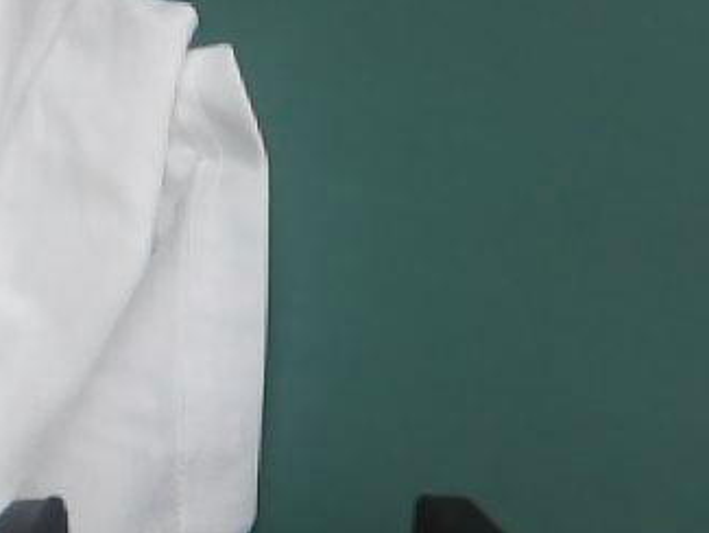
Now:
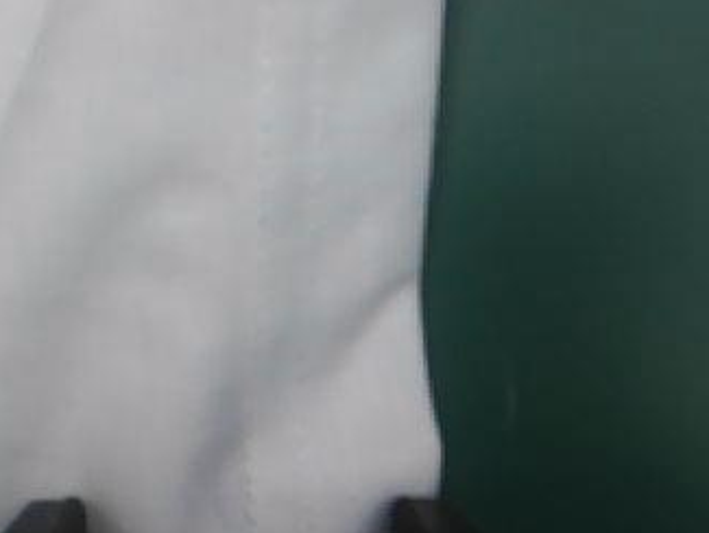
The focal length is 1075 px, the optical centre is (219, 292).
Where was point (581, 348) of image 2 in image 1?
[315, 497]
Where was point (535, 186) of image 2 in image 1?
[297, 432]
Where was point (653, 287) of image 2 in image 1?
[341, 472]
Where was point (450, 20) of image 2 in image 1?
[265, 367]
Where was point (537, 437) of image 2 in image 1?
out of view
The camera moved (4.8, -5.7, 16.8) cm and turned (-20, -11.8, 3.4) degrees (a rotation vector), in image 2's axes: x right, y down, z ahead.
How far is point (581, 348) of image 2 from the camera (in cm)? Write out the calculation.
Match in image 1: (315, 497)
Lens distortion: small
With the camera's turn undone = (315, 497) rotated by (20, 11.8, -3.4) degrees = (548, 104)
Disparity in y = 104 - 348 = -244 px
Pixels from centre = 104 - 292 = -188 px
Depth = (focal length × move down - pixels from centre × move ahead) / disparity = (1075 × (-5.7) - (-188) × 16.8) / (-244) = (-6127.5 - (-3158.4)) / (-244) = -2969.1 / (-244) = 12.2 cm
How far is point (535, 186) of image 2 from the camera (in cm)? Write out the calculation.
Match in image 1: (297, 432)
Lens distortion: small
With the camera's turn undone = (297, 432) rotated by (20, 11.8, -3.4) degrees = (529, 37)
Disparity in y = 37 - 186 = -149 px
Pixels from centre = 37 - 292 = -255 px
Depth = (focal length × move down - pixels from centre × move ahead) / disparity = (1075 × (-5.7) - (-255) × 16.8) / (-149) = (-6127.5 - (-4284)) / (-149) = -1843.5 / (-149) = 12.4 cm
